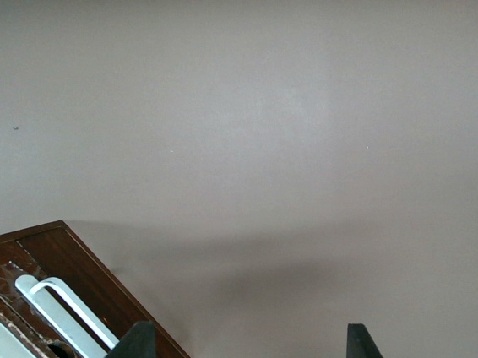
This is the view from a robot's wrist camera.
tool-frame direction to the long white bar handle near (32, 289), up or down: down
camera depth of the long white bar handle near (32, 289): 16.4 inches
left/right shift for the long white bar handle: 11.6 inches to the left
